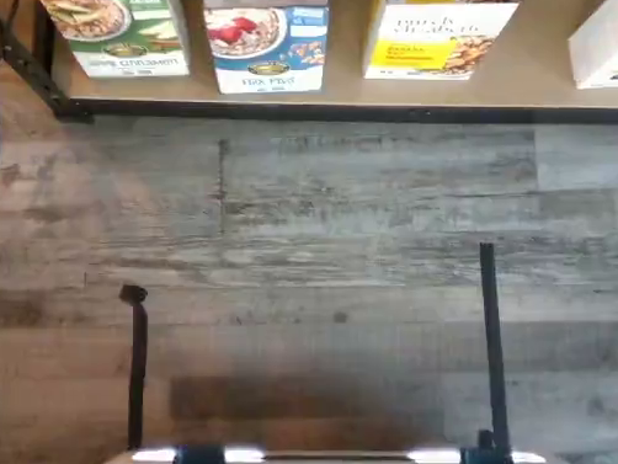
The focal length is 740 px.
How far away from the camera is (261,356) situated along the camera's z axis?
955 millimetres

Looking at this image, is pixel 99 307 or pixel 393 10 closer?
pixel 393 10

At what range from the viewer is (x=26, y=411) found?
37.05 inches

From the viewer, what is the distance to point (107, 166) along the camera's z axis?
99.0 cm

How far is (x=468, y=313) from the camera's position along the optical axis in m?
0.968

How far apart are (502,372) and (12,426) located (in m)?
0.631

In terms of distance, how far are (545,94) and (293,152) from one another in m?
0.327

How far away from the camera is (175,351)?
95.5 cm

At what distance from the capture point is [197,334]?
95.9cm

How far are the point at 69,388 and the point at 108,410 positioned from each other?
0.192 feet

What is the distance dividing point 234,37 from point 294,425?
48.1 cm

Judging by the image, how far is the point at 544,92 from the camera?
37.11 inches

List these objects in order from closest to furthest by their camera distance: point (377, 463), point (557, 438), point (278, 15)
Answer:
point (377, 463), point (278, 15), point (557, 438)

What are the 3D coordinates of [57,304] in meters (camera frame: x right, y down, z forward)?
(-0.329, 0.095, 0.963)

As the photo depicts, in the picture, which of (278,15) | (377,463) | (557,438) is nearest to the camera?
(377,463)

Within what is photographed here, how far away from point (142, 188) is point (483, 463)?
1.901 ft

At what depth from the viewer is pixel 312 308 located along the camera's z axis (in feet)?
3.168

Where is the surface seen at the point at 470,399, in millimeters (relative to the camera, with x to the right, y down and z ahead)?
(207, 214, 951)

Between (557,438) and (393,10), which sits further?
(557,438)

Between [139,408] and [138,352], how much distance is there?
0.070 metres

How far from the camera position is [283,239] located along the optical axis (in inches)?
38.52

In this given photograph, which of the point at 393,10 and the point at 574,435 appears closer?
the point at 393,10

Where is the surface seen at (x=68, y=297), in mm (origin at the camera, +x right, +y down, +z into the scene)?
(-315, 85, 964)
